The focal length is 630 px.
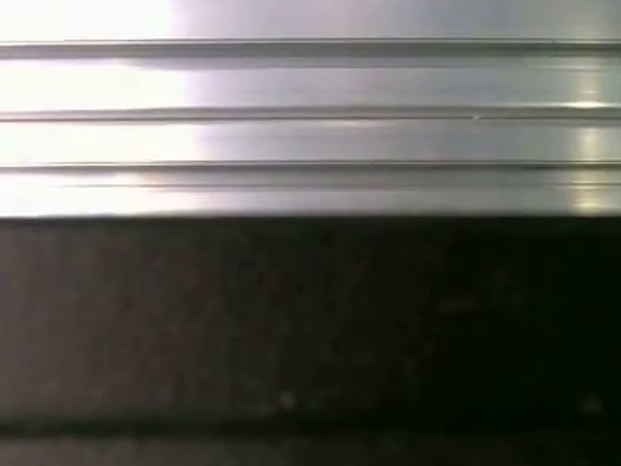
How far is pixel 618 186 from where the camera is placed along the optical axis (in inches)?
7.81

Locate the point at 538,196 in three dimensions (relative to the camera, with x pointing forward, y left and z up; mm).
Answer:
(201, -74, 12)

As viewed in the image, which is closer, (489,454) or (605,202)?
(489,454)

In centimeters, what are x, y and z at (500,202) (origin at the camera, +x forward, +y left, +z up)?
(20.1, -6.2, 1.0)

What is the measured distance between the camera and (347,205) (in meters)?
0.20

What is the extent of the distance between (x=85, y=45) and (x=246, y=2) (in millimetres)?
54

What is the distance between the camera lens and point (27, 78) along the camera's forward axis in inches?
8.47

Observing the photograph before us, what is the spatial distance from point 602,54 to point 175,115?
0.462 feet

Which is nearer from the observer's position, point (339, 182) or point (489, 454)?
point (489, 454)

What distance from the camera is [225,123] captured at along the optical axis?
21.1cm

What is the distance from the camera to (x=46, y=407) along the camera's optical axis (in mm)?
177

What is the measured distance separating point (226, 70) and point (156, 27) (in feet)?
0.09

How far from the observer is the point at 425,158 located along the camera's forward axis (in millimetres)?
205

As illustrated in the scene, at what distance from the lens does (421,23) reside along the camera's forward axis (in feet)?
0.67

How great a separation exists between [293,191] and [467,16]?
0.263 ft

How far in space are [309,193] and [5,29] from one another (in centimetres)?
11.3

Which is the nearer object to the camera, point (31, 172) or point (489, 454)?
point (489, 454)

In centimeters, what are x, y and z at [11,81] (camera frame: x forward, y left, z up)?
(21.5, 9.7, 4.9)

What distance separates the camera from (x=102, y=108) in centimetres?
21.3

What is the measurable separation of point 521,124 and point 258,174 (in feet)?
0.29

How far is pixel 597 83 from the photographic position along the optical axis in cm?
19.9
